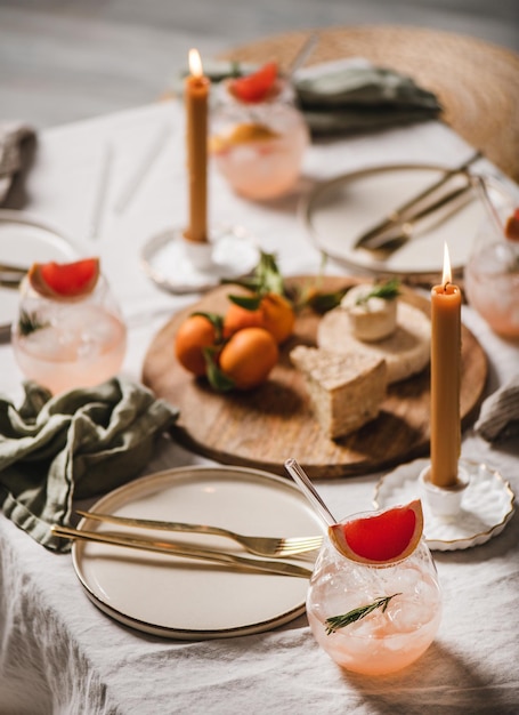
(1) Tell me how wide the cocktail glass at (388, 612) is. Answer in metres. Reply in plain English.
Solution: A grasp on the cocktail glass at (388, 612) requires a jaw opening of about 0.097 m.
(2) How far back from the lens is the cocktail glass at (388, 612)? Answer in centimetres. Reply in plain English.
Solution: From the viewpoint of this photo, the cocktail glass at (388, 612) is 124.7 cm away.
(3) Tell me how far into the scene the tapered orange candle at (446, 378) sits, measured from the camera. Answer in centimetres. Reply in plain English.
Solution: The depth of the tapered orange candle at (446, 378) is 134.4 cm.
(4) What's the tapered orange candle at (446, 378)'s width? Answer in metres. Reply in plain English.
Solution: The tapered orange candle at (446, 378) measures 0.020 m across.
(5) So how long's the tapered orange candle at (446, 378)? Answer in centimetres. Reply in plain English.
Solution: The actual length of the tapered orange candle at (446, 378) is close to 18.7 cm.
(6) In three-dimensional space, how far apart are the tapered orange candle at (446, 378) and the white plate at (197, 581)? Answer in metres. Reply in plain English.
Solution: A string stretched from the tapered orange candle at (446, 378) to the white plate at (197, 581) would measure 0.254 m.
